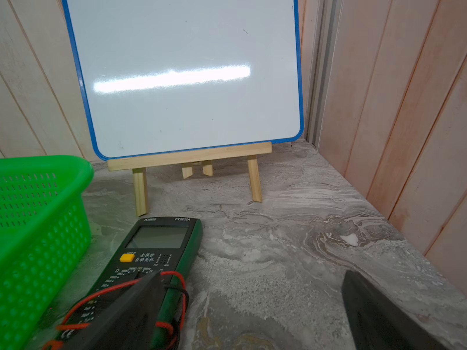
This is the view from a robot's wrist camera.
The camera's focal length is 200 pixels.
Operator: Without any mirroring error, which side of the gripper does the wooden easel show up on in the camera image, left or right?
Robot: left
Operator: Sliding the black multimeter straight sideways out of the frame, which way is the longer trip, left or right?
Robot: right
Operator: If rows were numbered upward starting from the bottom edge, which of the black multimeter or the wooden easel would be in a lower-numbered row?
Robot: the black multimeter
